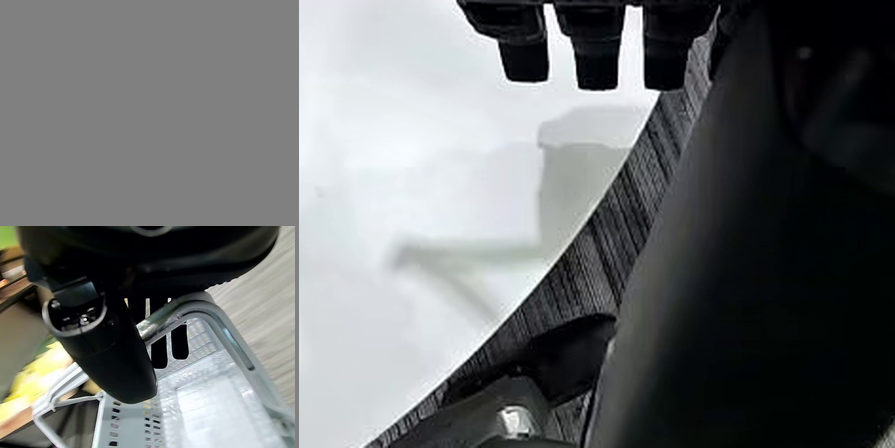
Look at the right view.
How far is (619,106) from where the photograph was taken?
10.96 inches

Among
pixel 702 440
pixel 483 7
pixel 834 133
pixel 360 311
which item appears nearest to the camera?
pixel 834 133

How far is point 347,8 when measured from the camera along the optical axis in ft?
0.899

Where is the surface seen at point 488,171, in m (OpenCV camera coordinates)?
(-0.051, -0.025, 0.273)

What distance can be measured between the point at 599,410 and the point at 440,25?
242 mm

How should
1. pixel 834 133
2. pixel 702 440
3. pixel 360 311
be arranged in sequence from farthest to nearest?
pixel 360 311
pixel 702 440
pixel 834 133

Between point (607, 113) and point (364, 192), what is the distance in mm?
118

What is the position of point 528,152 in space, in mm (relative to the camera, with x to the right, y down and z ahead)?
(-33, -34, 275)

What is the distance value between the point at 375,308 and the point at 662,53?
0.192 meters

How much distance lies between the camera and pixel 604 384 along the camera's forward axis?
0.080 m

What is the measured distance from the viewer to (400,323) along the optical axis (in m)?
0.265

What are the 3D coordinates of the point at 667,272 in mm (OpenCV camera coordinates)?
(8, 5, 62)

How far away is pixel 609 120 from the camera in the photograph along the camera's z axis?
0.277 metres

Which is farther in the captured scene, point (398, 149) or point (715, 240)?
point (398, 149)

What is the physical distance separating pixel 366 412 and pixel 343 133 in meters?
0.123

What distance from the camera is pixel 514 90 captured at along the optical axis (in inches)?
10.86

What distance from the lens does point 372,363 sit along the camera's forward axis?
0.263 metres

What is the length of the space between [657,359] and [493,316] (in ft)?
0.685

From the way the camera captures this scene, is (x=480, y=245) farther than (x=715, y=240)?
Yes

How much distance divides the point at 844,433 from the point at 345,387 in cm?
24.5

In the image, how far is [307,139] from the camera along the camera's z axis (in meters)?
0.268

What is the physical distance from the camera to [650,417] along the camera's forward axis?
0.069 m
